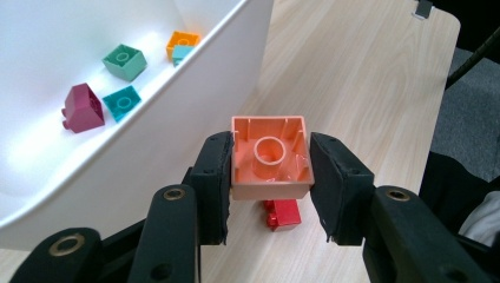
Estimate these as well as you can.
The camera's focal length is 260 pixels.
open gripper how much for the green block @ <125, 63>? Reply in plain English.
Answer:
Measured across, the green block @ <125, 63> comes to 1.5 in.
Is the green block @ <125, 63> nearer the camera than the white bin, or is it the reverse? Reply in plain English.
Answer:
Weighing the green block @ <125, 63> against the white bin for camera distance, the nearer is the white bin.
